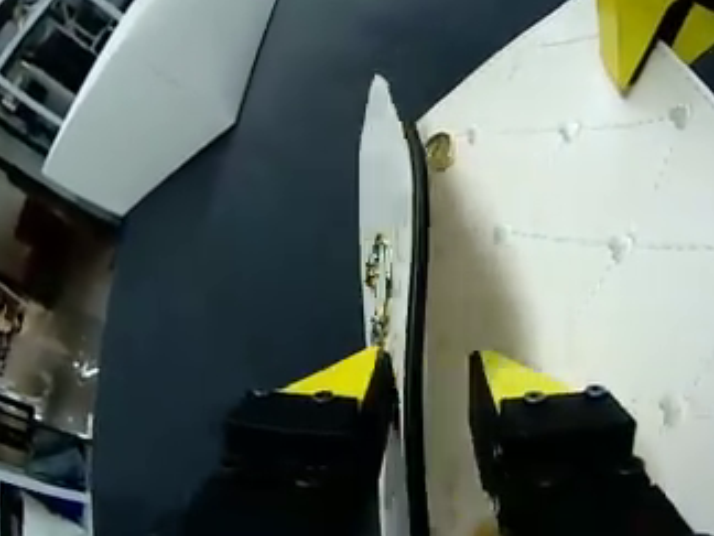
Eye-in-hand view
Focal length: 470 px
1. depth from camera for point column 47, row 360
303.5 centimeters.
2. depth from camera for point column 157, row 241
49.5 centimeters.
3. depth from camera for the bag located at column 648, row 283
11.0 centimeters.
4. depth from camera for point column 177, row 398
35.2 centimeters.
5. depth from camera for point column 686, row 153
10.4 centimeters.
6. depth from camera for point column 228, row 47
46.5 centimeters.
